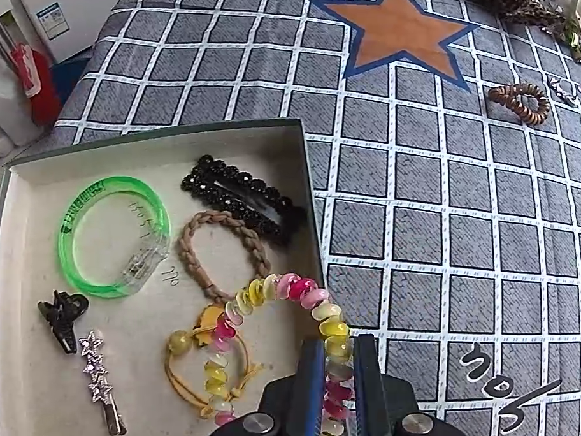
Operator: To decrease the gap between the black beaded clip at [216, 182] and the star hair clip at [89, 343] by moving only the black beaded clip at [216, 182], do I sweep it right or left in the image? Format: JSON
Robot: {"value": "left"}
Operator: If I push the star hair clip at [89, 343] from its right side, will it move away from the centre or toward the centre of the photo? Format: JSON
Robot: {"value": "away from the centre"}
